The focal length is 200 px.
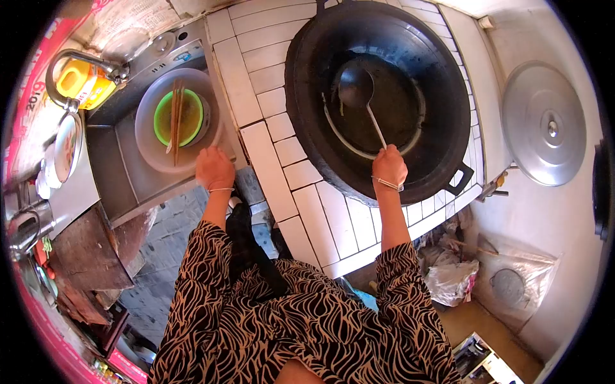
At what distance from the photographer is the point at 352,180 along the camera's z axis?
1.477 feet

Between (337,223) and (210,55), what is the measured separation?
540mm

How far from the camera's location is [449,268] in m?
1.083

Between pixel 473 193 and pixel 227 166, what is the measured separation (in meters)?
0.892

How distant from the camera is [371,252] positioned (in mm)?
545

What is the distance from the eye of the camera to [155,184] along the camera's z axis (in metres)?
0.591

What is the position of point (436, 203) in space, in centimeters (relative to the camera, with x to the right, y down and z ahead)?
(43.5, 4.4, 56.6)

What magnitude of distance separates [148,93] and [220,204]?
43.8 cm

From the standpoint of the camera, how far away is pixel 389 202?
380 millimetres

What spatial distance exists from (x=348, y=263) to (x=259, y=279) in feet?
0.880

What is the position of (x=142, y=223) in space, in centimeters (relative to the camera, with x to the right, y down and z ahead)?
(-74.9, 15.1, 66.0)

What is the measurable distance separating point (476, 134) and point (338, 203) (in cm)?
65.6

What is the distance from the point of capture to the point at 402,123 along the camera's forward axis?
637 millimetres

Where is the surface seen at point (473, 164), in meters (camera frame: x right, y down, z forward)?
(0.664, -0.105, 0.578)

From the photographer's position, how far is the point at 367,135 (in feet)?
2.066

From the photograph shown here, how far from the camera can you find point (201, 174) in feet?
1.328

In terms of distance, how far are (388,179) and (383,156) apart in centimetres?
5.3

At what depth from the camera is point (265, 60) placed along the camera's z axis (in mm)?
379
